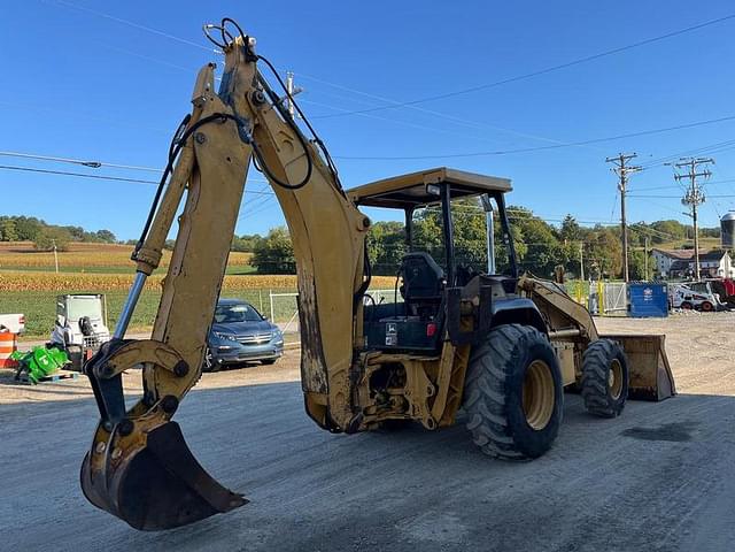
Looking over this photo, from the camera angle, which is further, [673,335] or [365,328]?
[673,335]

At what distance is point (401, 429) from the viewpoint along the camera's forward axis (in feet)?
23.9

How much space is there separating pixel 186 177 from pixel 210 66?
0.84m

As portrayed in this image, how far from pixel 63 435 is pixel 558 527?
636 cm

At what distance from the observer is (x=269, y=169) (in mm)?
4918

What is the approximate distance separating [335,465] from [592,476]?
2.33 metres

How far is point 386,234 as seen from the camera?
7.10 meters

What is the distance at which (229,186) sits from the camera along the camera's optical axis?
4.41 meters

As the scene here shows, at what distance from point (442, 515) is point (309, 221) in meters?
2.47

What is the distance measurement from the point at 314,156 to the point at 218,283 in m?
1.45

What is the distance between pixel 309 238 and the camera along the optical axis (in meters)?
5.08

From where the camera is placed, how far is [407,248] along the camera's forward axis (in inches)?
285

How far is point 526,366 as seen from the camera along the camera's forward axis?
5863 millimetres

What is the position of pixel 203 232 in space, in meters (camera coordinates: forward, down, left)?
(4.28, -0.29, 1.12)

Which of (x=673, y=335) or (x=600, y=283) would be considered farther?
(x=600, y=283)

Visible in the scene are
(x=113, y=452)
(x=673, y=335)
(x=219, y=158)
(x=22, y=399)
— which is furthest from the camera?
(x=673, y=335)

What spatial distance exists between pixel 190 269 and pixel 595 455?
13.9 ft

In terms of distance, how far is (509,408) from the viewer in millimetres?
5602

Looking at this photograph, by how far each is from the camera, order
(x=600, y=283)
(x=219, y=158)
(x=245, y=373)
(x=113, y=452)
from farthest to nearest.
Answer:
(x=600, y=283) → (x=245, y=373) → (x=219, y=158) → (x=113, y=452)

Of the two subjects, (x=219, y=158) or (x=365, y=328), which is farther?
(x=365, y=328)

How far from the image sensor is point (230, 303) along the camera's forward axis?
637 inches

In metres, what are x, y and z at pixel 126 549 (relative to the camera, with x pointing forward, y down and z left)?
(4.19, 1.82, 1.61)

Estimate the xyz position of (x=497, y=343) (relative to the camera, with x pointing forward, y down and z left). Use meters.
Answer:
(5.86, 0.63, -1.22)
